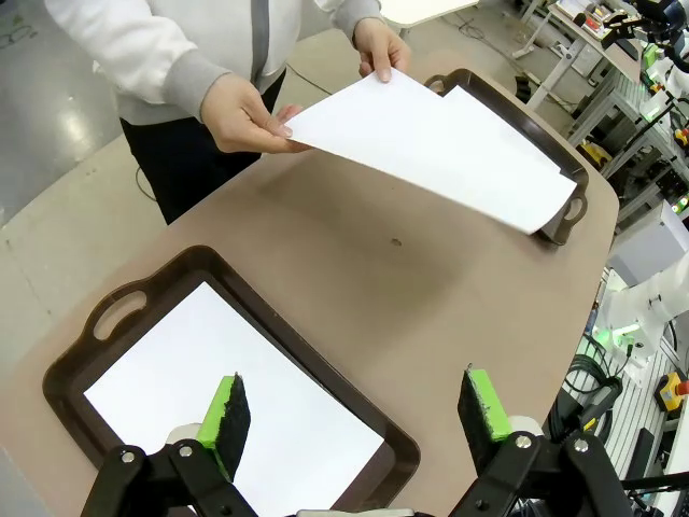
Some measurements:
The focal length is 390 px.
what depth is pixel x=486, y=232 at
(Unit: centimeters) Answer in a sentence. From the lens, pixel x=486, y=232 is about 62.5 centimeters away.
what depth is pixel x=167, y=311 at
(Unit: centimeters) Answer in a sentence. From the lens, pixel x=167, y=311 is about 44.2 centimeters away.
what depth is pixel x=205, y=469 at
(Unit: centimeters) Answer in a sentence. From the lens, pixel x=205, y=469 is about 8.9 centimeters away.
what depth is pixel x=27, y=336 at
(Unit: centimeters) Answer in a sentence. From the lens, pixel x=27, y=336 is about 110.7 centimeters away.
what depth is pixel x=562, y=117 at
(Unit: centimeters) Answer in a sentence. From the lens, pixel x=562, y=117 is about 246.0 centimeters away.
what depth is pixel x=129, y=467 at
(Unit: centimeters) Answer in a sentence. From the lens, pixel x=129, y=467 is about 8.6 centimeters away.
